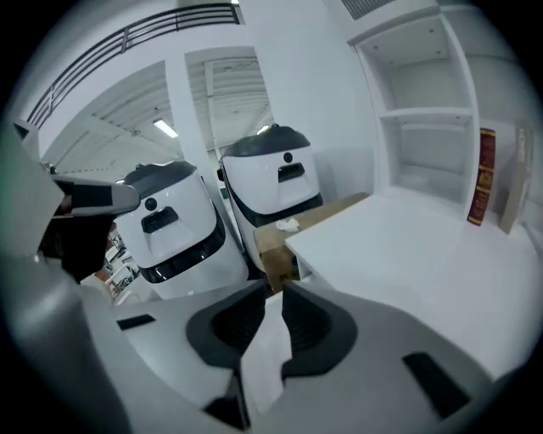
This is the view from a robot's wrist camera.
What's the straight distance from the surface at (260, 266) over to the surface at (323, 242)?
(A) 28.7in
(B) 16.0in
(A) 28.7in

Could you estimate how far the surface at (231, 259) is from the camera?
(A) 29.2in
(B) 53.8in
(A) 29.2in

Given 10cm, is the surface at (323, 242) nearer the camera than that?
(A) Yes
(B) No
(B) No

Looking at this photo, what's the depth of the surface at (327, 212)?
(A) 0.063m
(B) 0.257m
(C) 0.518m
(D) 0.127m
(C) 0.518m

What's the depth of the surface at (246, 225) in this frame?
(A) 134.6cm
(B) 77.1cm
(B) 77.1cm

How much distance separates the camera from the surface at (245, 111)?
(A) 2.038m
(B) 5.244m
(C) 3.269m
(C) 3.269m

